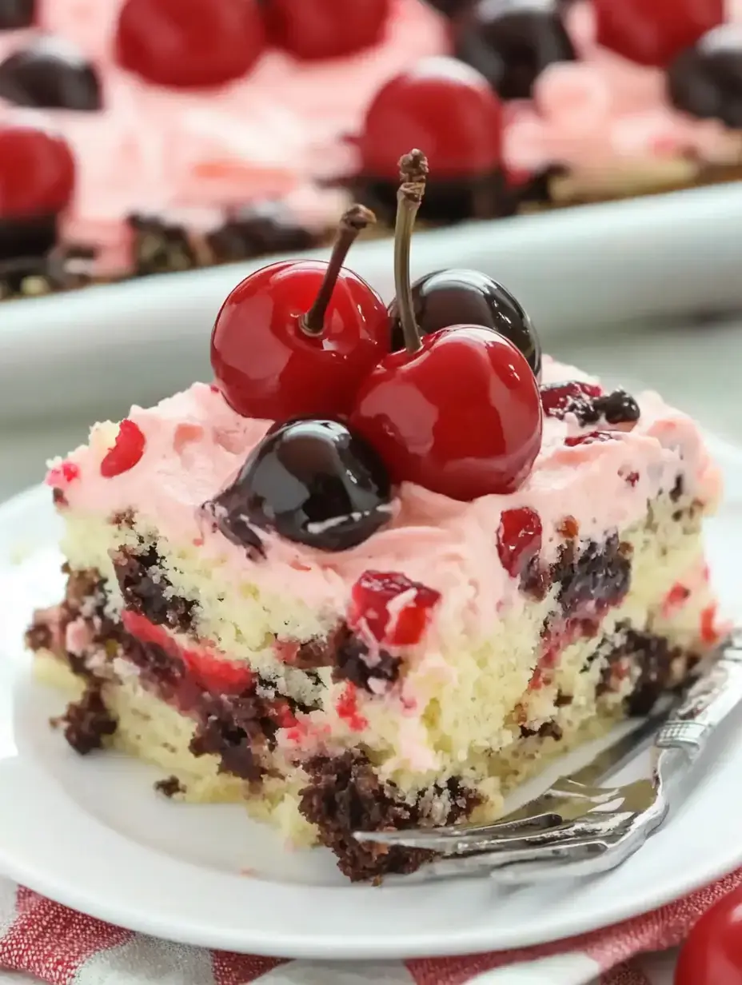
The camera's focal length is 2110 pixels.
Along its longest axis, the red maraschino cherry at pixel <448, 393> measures 0.044m.
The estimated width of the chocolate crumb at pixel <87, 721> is 0.009m.
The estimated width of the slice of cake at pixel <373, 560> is 0.081m.
